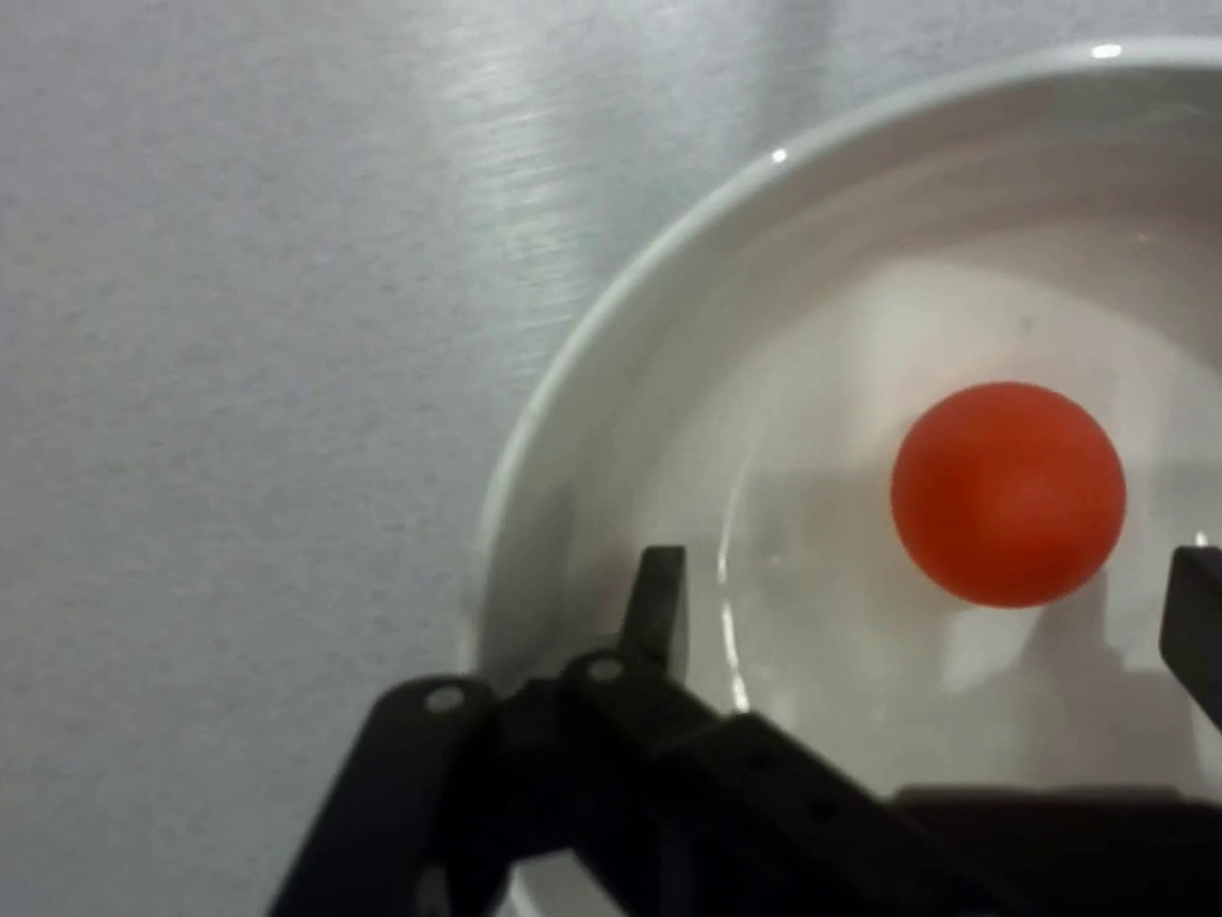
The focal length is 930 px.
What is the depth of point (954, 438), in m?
0.163
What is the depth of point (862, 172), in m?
0.125
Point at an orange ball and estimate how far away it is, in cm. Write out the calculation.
Position in the image: (1007, 496)
Edges: (889, 496), (1128, 496)
Apparent size = 1128 - 889 = 239 px
True size ≈ 4.1 cm
Distance = focal length · true size / apparent size = 930 · 4.1 / 239 = 16.0 cm
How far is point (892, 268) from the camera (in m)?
0.169
